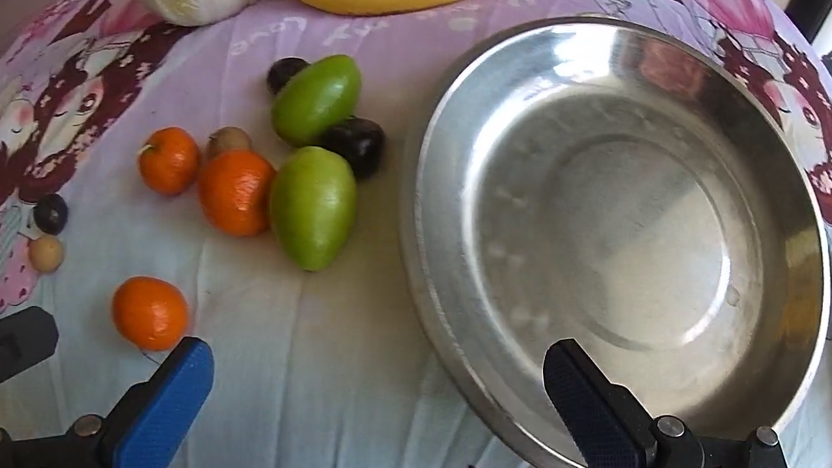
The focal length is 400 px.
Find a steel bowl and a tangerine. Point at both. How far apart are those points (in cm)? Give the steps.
Steel bowl: pixel (601, 189), depth ≈ 17.4 cm
Tangerine: pixel (235, 179), depth ≈ 17.0 cm
Gap across the image ≈ 17.3 cm
Depth gap = 17.4 - 17.0 = 0.4 cm
Straight-line distance = √(gap across the image² + depth gap²) = √(17.3² + 0.4²) = 17.3 cm
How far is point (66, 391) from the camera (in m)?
0.160
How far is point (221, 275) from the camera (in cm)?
18.0
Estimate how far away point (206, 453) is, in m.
0.142
